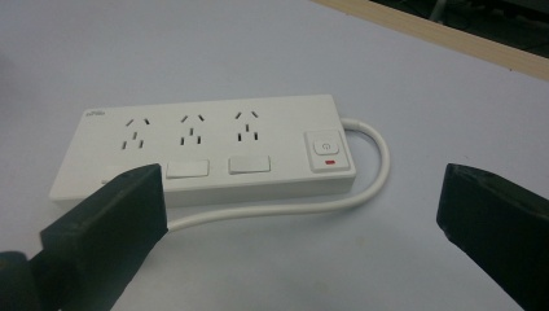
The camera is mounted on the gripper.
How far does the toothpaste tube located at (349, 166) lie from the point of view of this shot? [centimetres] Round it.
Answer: No toothpaste tube in this image
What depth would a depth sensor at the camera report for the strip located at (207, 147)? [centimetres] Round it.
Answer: 22 centimeters
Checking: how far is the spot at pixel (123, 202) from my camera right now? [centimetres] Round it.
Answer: 7 centimeters
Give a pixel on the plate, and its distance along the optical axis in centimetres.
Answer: Plate not found
